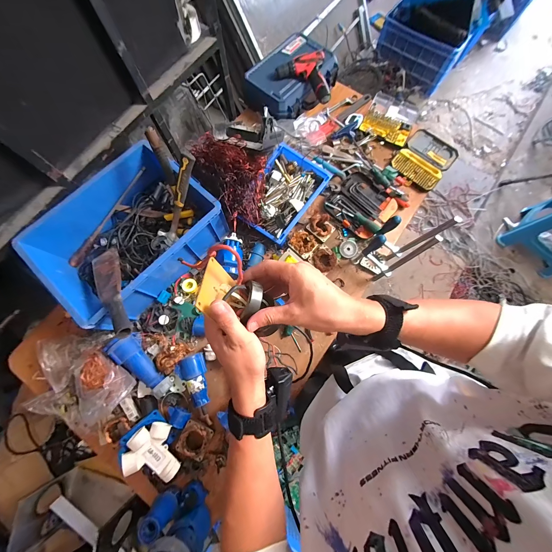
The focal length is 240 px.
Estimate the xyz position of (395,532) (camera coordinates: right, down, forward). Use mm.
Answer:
(106, 228, 218)

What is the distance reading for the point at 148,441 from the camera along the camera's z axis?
0.628 metres

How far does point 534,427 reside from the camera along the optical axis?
0.237 m

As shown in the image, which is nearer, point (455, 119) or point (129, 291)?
point (129, 291)

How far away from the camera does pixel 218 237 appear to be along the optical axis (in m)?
0.814

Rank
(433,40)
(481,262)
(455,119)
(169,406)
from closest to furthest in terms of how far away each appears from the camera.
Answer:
(169,406)
(481,262)
(433,40)
(455,119)

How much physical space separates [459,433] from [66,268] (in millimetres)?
1017

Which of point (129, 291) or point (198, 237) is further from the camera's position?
point (198, 237)

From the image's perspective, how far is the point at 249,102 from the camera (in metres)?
1.002

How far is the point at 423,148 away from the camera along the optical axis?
3.217 ft

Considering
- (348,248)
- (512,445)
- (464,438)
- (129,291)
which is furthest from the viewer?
(348,248)

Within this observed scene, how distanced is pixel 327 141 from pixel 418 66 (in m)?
1.865

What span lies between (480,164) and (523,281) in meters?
1.039

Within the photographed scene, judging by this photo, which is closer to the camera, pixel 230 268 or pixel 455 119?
pixel 230 268

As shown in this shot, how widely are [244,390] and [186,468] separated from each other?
0.613m

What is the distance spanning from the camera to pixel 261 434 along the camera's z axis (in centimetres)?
28.3

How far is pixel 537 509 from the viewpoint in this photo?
0.543 ft

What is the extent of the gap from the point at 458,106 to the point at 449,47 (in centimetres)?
45.3

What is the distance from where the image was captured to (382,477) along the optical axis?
273 mm

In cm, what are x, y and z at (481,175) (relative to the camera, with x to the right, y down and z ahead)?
(156.5, -76.7, 186.3)

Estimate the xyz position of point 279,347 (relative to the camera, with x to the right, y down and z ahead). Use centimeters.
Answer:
(1.2, 22.7, 77.9)

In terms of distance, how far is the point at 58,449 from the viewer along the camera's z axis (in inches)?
37.64

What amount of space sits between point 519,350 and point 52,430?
1.432 metres
